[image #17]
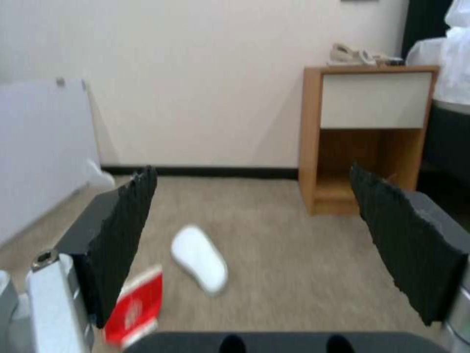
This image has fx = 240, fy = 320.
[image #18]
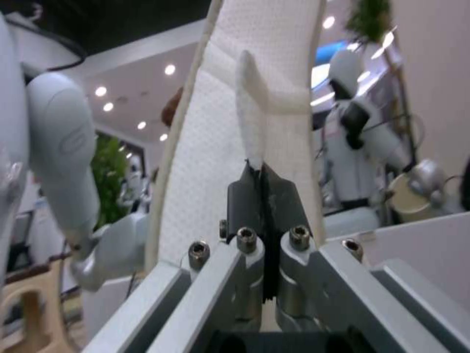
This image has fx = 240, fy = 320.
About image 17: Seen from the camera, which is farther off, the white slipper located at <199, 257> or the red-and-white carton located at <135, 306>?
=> the white slipper
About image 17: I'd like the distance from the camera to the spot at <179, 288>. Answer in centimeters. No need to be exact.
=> about 68cm
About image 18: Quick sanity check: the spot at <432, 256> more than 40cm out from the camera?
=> yep
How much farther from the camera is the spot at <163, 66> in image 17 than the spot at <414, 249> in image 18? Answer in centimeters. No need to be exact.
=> 54cm
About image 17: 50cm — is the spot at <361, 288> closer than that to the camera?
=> nope
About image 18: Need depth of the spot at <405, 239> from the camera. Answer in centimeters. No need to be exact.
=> about 65cm
